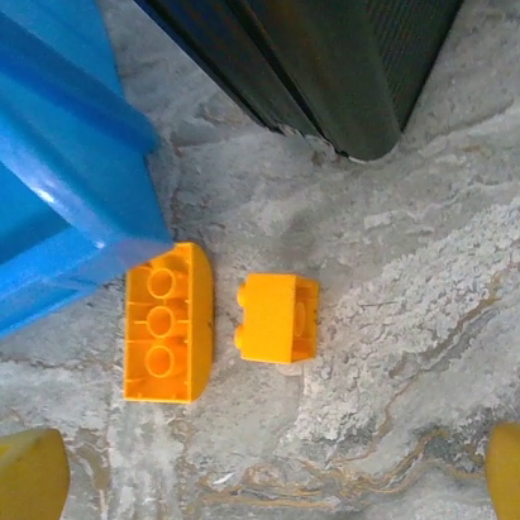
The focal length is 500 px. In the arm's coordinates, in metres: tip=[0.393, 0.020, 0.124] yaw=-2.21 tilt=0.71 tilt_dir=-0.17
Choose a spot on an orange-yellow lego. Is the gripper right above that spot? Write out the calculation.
Orange-yellow lego: at (277, 301)
Where the gripper would land: (375, 399)
Offset right in the picture ~ -0.028 m
Offset up in the picture ~ 0.036 m
Picture right, in the arm's axes = (cos(yaw), sin(yaw)) = (cos(-2.21), sin(-2.21)) = (-0.597, -0.803)
Picture up, in the arm's axes = (-sin(yaw), cos(yaw)) = (0.803, -0.597)
Move = offset right * picture right + offset up * picture up = -0.028 * (-0.597, -0.803) + 0.036 * (0.803, -0.597) = (0.046, 0.001) m
Goal = tip + move = (0.393, 0.020) + (0.046, 0.001) = (0.439, 0.021) m
Distance to move = sqrt(0.046**2 + 0.001**2) = 0.046 m
Lined up (within 0.02 m)? 0.046 >= 0.02, so no
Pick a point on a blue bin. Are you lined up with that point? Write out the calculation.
Blue bin: at (10, 196)
Where the gripper would land: (375, 399)
Offset right in the picture ~ -0.188 m
Offset up in the picture ~ 0.103 m
Picture right, in the arm's axes = (cos(yaw), sin(yaw)) = (cos(-2.21), sin(-2.21)) = (-0.597, -0.803)
Picture up, in the arm's axes = (-sin(yaw), cos(yaw)) = (0.803, -0.597)
Move = offset right * picture right + offset up * picture up = -0.188 * (-0.597, -0.803) + 0.103 * (0.803, -0.597) = (0.195, 0.089) m
Goal = tip + move = (0.393, 0.020) + (0.195, 0.089) = (0.588, 0.109) m
Distance to move = sqrt(0.195**2 + 0.089**2) = 0.214 m
Lined up (within 0.02 m)? 0.214 >= 0.02, so no
